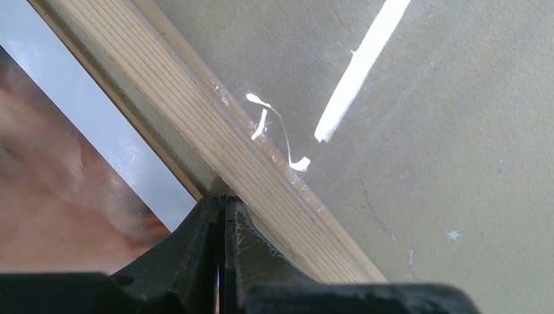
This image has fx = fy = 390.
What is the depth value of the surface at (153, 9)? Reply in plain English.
The depth of the surface at (153, 9) is 4.8 in.
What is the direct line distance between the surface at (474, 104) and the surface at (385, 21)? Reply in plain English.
The direct distance between the surface at (474, 104) and the surface at (385, 21) works out to 2.1 in.
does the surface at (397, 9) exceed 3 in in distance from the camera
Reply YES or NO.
YES
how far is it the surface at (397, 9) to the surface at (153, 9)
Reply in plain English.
The surface at (397, 9) and the surface at (153, 9) are 3.4 in apart.
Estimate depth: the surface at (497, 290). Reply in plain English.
Relative to the camera, the surface at (497, 290) sits at a depth of 8.0 in.
